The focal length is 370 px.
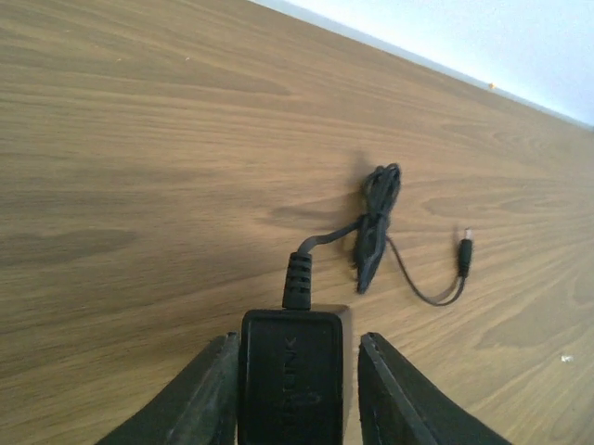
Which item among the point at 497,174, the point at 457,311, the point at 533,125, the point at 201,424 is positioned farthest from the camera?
the point at 533,125

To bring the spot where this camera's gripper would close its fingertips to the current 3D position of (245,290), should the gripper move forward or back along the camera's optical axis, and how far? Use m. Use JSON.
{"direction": "forward", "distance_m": 0.045}

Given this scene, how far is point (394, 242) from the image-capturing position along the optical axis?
205 mm

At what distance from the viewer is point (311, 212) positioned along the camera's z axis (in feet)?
0.572

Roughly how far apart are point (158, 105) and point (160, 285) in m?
0.072

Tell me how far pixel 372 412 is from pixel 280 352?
0.99 inches

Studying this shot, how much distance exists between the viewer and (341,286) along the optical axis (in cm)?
17.0

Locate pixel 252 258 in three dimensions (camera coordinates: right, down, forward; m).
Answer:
(-0.017, 0.013, 0.147)

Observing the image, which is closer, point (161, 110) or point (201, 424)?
point (201, 424)

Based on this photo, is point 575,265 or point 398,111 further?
point 575,265

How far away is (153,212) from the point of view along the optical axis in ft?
0.423

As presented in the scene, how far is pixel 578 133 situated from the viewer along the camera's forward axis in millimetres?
577

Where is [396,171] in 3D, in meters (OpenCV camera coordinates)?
(0.056, -0.031, 0.201)

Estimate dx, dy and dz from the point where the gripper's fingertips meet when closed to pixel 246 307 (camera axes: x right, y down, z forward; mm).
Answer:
(-19, -3, 43)

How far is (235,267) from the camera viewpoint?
0.141 metres

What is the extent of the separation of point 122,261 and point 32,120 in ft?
0.175

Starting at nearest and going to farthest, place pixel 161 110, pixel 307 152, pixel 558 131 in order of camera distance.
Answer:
1. pixel 161 110
2. pixel 307 152
3. pixel 558 131

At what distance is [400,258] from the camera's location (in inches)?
7.95

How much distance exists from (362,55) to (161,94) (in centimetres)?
16.0

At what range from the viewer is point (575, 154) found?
526mm

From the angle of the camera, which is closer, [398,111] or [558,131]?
[398,111]

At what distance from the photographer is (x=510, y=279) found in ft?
0.898

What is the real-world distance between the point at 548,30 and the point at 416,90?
17.7 cm

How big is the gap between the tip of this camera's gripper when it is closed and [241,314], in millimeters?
46

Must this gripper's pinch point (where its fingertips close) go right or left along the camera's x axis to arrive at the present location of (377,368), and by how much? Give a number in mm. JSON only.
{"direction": "right", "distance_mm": 17}

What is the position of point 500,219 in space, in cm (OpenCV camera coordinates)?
(16.9, -0.6, 29.8)

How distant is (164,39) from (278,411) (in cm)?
15.3
